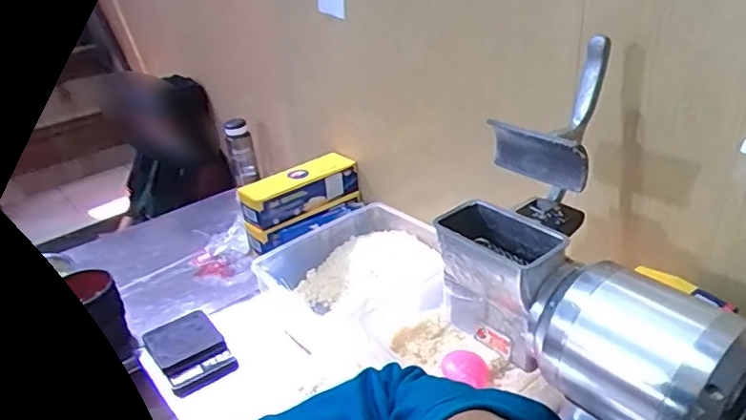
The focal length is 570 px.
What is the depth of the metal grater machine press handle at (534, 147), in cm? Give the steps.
Endpoints: (598, 34), (570, 191)
Real size ≈ 20.2 cm
Size in pixels = √((598 − 570)² + (191 − 34)²) = 159 px
Depth = focal length × real size / size in pixels = 570 × 20.2 / 159 = 72.4 cm
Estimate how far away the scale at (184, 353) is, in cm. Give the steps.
Endpoints: (159, 369), (223, 335)
Real size ≈ 13.6 cm
Size in pixels = √((223 − 159)² + (369 − 335)²) = 72 px
Depth = focal length × real size / size in pixels = 570 × 13.6 / 72 = 107.7 cm
